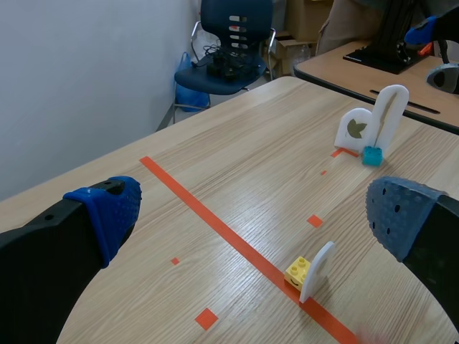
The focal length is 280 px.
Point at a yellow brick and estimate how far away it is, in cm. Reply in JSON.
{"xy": [295, 274], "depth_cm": 34.7}
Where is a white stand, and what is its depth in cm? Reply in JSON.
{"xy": [320, 265], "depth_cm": 31.8}
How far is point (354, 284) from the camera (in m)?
0.358
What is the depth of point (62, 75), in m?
0.942
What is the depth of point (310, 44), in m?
2.258
